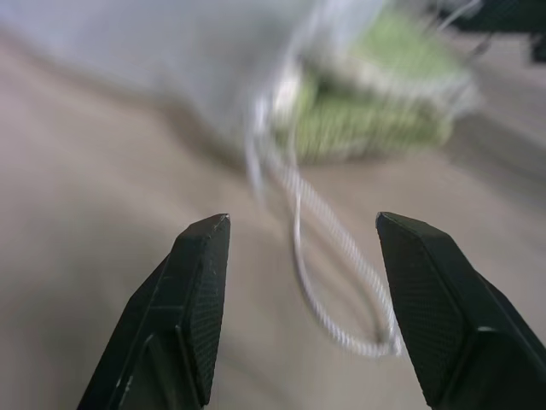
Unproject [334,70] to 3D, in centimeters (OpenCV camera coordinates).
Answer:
(2.7, -6.0, 14.8)

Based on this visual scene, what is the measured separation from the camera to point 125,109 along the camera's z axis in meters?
0.17

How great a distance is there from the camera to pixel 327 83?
0.15m

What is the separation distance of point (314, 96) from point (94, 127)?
10.6 centimetres

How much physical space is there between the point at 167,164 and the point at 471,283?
131 millimetres

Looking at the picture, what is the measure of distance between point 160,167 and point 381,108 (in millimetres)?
107

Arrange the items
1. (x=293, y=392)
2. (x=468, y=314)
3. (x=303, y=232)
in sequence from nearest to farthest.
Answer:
(x=468, y=314)
(x=293, y=392)
(x=303, y=232)

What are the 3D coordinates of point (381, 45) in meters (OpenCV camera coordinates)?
(0.052, -0.077, 0.161)

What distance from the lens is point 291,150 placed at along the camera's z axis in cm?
16.5

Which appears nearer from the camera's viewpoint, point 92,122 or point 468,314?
point 468,314

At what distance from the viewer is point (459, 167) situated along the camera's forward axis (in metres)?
0.20

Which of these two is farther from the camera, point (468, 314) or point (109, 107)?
point (109, 107)

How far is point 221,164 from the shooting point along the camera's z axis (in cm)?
16.1

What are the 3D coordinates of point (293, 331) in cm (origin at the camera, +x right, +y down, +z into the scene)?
(0.8, 4.6, 12.3)

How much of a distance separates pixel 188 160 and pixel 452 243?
0.397 ft

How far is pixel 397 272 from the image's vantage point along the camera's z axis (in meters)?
0.09

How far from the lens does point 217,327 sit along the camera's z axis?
0.08 metres

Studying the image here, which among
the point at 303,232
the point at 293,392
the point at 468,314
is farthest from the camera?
the point at 303,232

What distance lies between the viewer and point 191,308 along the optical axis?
0.06 metres

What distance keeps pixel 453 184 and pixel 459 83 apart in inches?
2.24

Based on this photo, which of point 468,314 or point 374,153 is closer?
point 468,314

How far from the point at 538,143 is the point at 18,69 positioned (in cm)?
33.0

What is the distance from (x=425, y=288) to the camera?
7.0cm
